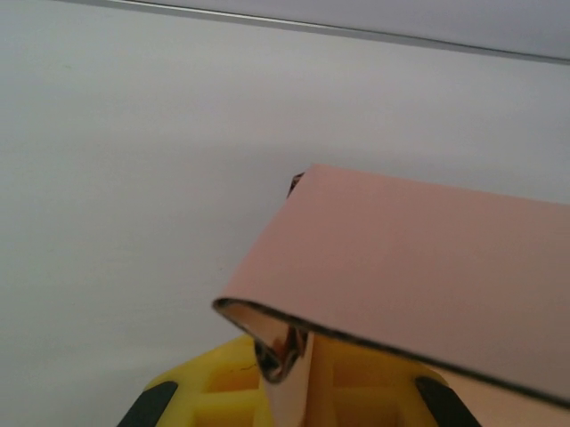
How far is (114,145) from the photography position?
0.268 meters

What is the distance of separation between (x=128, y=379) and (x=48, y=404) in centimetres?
3.9

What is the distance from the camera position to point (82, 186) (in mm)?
245

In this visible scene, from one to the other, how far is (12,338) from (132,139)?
156 millimetres

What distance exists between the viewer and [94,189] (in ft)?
0.806

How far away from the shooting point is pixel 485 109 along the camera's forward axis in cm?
40.1

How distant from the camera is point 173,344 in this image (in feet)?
0.678

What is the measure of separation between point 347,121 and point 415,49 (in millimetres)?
182

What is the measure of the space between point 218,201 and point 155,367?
0.392ft

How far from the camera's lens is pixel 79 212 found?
23.5cm

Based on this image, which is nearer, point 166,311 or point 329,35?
point 166,311

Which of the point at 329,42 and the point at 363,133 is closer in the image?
the point at 363,133

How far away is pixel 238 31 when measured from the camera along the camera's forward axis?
14.72 inches

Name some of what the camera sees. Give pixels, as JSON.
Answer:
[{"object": "wide pink panel", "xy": [419, 268]}]

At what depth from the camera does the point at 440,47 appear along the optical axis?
0.450 metres

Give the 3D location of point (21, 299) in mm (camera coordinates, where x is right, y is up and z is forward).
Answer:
(-152, -50, 201)

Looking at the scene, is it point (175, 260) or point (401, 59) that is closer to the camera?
point (175, 260)

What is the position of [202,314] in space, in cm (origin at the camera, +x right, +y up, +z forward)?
(-5.0, -6.4, 21.9)
